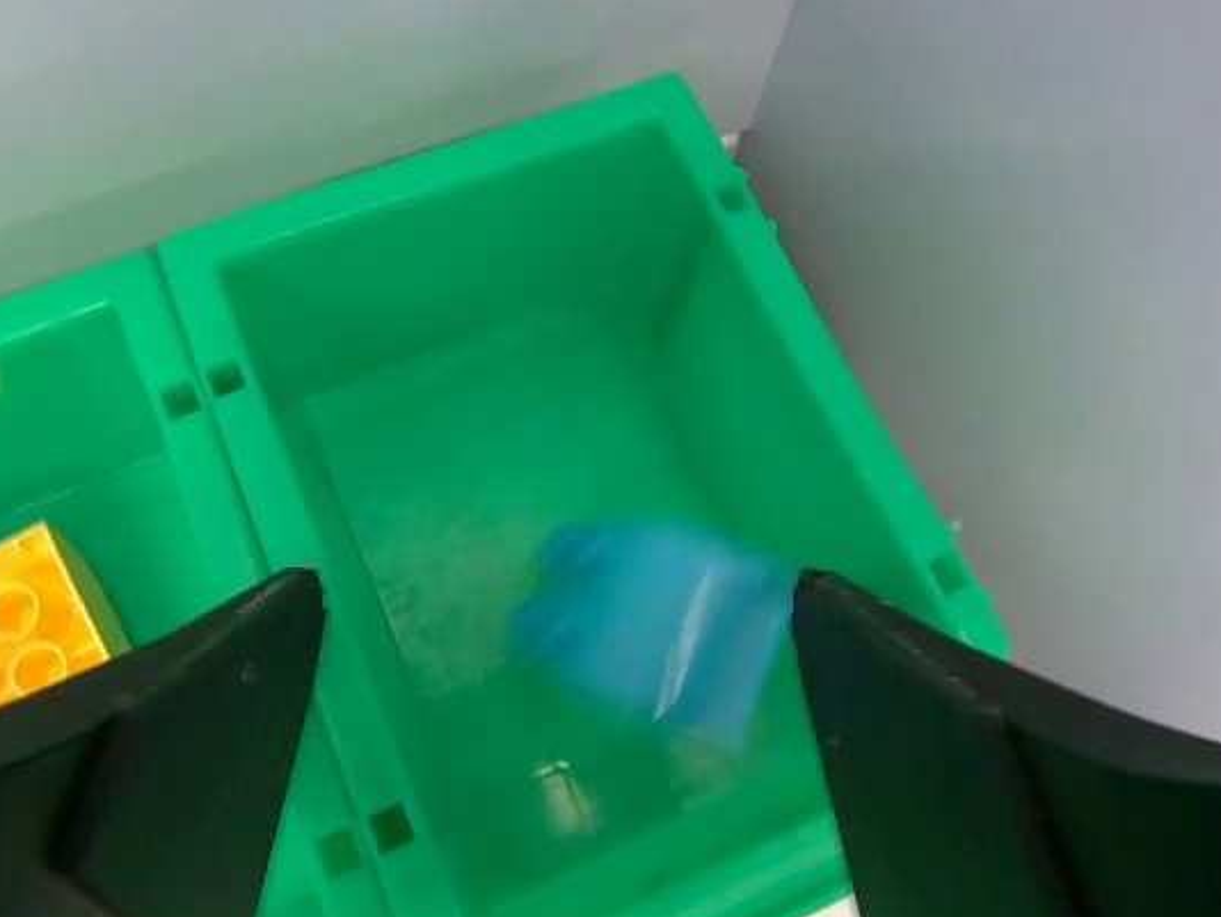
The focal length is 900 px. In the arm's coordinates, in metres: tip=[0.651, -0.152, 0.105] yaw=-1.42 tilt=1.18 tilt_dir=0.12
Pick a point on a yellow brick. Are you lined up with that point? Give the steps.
Yellow brick: pixel (24, 620)
Spot straight below the gripper: (537, 645)
Gap right in the image ≈ -0.121 m
Gap up in the image ≈ 0.004 m
Image right, in the arm's axes = (cos(yaw), sin(yaw)) = (cos(-1.42), sin(-1.42)) = (0.150, -0.989)
Image up, in the arm's axes = (-sin(yaw), cos(yaw)) = (0.989, 0.150)
Move = gap right × image right + gap up × image up = -0.121 × (0.150, -0.989) + 0.004 × (0.989, 0.150) = (-0.014, 0.120) m
Goal = tip + move = (0.651, -0.152) + (-0.014, 0.120) = (0.637, -0.032) m
Length of the move = √((-0.014)² + 0.120²) = 0.121 m
Lined up (within 0.02 m)? 0.121 ≥ 0.02, so no
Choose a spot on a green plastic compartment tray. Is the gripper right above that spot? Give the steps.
Green plastic compartment tray: pixel (497, 339)
Spot straight below the gripper: (537, 645)
Gap right in the image ≈ -0.012 m
Gap up in the image ≈ 0.089 m
Image right, in the arm's axes = (cos(yaw), sin(yaw)) = (cos(-1.42), sin(-1.42)) = (0.150, -0.989)
Image up, in the arm's axes = (-sin(yaw), cos(yaw)) = (0.989, 0.150)
Move = gap right × image right + gap up × image up = -0.012 × (0.150, -0.989) + 0.089 × (0.989, 0.150) = (0.086, 0.025) m
Goal = tip + move = (0.651, -0.152) + (0.086, 0.025) = (0.737, -0.127) m
Length of the move = √(0.086² + 0.025²) = 0.090 m
Lined up (within 0.02 m)? 0.090 ≥ 0.02, so no
